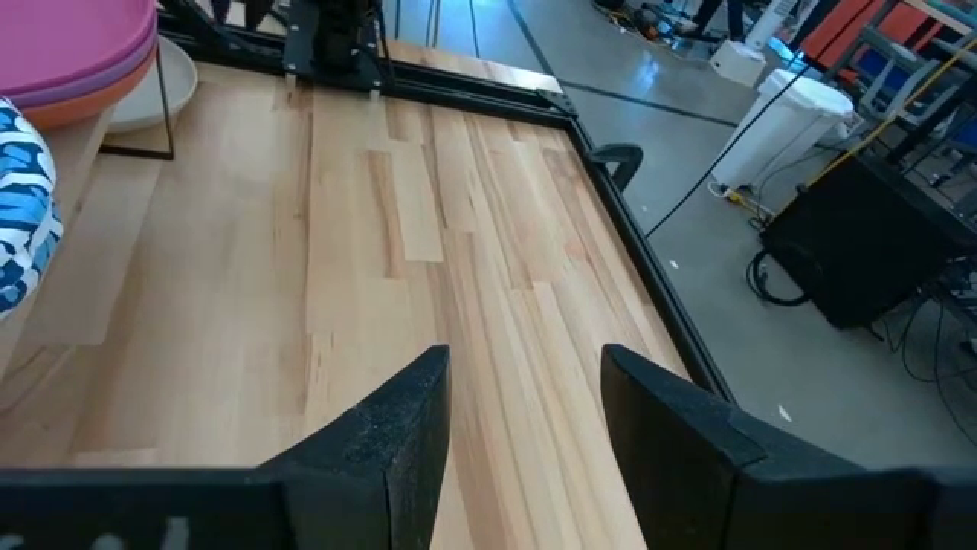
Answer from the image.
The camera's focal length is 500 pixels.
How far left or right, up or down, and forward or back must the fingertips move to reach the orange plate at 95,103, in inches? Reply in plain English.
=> Estimate: 9.0 inches to the left, 2.0 inches up and 7.6 inches forward.
